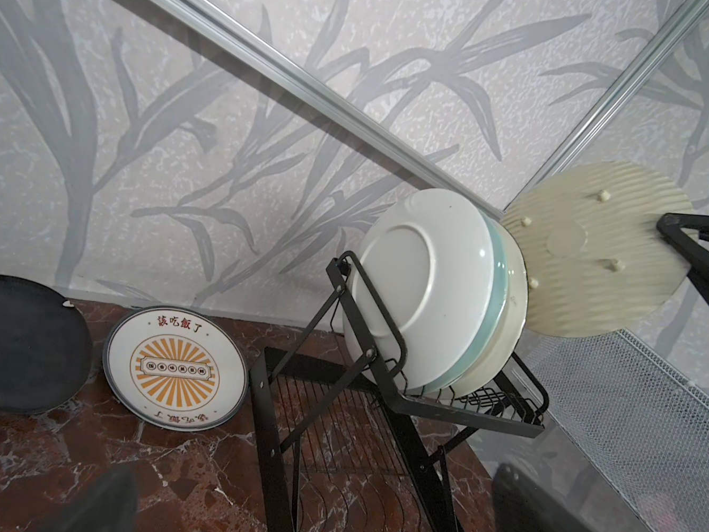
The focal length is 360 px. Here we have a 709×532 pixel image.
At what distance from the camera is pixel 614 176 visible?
386mm

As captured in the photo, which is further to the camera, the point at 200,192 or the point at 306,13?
the point at 200,192

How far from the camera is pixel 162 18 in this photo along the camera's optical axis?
1.229 feet

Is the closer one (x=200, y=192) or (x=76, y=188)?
(x=76, y=188)

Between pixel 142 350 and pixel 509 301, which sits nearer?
pixel 509 301

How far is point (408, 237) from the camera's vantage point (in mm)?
369

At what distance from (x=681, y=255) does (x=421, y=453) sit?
421 millimetres

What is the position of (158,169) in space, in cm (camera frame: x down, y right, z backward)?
(-12.1, -26.7, -46.2)

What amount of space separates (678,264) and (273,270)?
545 millimetres

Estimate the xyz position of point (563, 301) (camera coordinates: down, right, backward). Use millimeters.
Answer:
(34, 202, -375)

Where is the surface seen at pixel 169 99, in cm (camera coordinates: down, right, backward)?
(-19.0, -22.8, -42.2)

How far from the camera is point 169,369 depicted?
46.8 centimetres

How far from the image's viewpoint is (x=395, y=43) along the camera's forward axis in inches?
20.78

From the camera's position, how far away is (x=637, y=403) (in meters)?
0.684

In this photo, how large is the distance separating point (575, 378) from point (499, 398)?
1.426 feet

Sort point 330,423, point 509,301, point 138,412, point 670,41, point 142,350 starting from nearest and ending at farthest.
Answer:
point 509,301
point 138,412
point 142,350
point 330,423
point 670,41

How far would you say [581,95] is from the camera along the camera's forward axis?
0.787 metres

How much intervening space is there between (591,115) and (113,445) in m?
1.007

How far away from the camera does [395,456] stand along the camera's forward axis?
631mm

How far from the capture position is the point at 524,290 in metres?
0.347

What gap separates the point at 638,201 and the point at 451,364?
0.750 ft

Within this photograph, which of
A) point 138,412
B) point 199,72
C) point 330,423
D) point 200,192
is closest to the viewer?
point 138,412

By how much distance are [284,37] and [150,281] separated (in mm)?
394
